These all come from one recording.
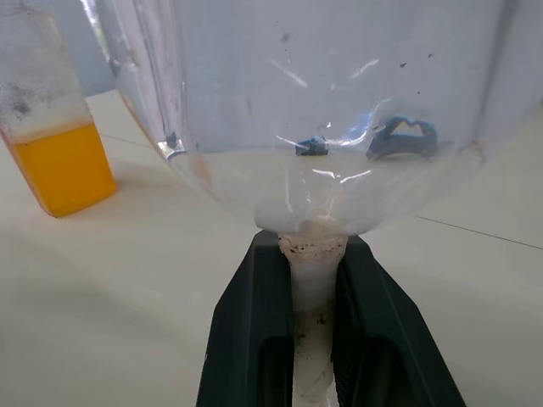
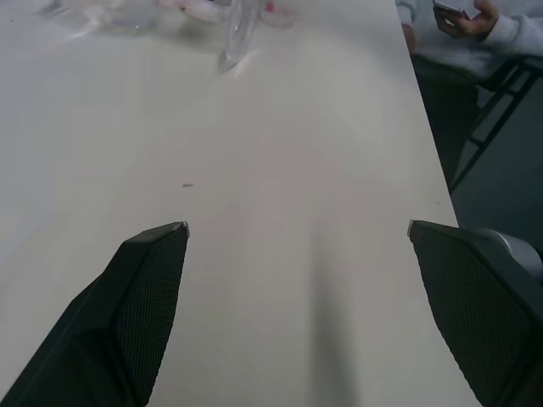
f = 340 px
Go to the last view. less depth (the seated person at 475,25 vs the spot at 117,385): spot at 117,385
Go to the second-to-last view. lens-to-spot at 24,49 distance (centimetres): 20.8
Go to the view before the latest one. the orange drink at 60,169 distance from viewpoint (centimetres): 24.1
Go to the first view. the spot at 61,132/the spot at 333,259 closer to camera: spot at 333,259
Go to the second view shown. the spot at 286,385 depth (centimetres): 12.9
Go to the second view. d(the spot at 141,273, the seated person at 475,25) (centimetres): 111.5
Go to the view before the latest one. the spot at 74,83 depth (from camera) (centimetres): 23.3
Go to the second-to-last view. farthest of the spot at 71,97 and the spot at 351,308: spot at 71,97
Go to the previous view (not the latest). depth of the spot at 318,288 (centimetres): 7.0
